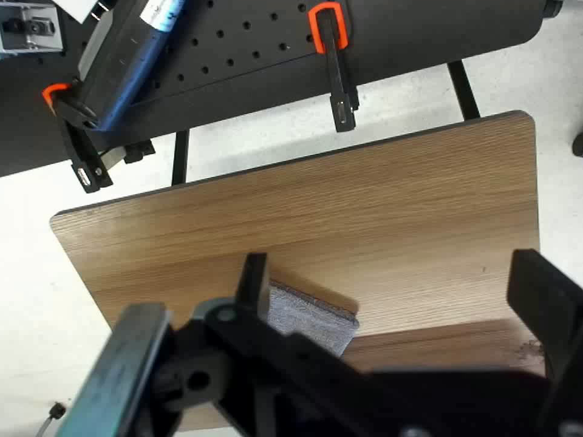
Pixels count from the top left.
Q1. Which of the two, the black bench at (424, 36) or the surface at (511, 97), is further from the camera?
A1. the surface at (511, 97)

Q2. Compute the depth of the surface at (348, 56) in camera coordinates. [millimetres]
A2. 447 millimetres

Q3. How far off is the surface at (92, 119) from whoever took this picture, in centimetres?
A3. 46.2 centimetres

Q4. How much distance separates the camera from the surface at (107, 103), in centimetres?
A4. 45.2 centimetres

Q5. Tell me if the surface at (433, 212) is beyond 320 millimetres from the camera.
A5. yes

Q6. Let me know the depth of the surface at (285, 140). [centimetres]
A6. 123.4 centimetres

